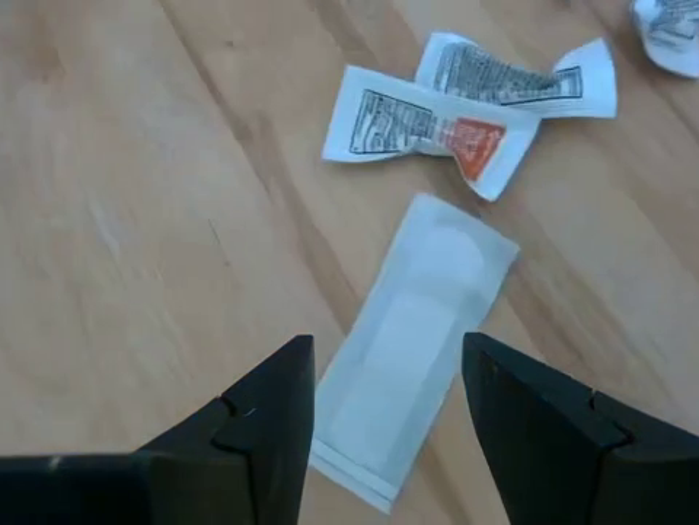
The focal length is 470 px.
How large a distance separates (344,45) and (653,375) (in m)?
0.141

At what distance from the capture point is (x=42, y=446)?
0.525 ft

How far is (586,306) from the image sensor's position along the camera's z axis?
13.6cm

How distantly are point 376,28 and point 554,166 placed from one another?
7.7 centimetres

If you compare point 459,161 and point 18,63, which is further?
point 18,63

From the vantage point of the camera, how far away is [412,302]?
0.144m

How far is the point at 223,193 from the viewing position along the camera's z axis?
16.4cm

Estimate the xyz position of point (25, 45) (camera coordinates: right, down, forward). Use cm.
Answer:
(-13.5, -9.0, 19.3)

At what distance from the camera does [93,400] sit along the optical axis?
0.159 meters

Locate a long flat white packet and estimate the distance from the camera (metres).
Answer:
[414,343], 0.142 metres

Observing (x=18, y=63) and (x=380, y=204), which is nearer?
(x=380, y=204)

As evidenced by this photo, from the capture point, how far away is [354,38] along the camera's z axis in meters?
0.164

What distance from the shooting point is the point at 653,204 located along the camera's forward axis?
0.137 meters

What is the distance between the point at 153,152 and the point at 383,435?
0.127 meters

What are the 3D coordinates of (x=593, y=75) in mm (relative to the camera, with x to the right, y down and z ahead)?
(70, -54, 137)

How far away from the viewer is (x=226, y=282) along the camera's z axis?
158 millimetres

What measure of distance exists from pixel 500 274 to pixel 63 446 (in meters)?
0.156
